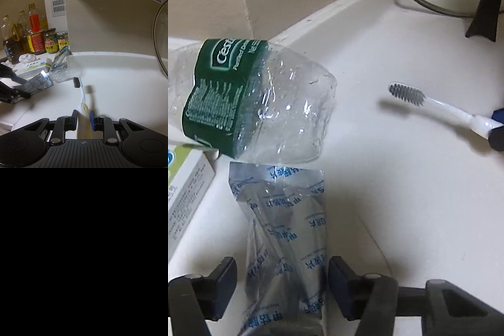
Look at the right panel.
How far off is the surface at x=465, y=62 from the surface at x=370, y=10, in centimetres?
~14.2 cm.

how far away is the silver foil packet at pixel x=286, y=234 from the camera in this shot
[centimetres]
~14.2 cm.

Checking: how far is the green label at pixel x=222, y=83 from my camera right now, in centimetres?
~20.4 cm.

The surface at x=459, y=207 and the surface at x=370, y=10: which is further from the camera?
The surface at x=370, y=10.

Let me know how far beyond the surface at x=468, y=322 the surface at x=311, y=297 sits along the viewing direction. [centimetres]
~6.3 cm.

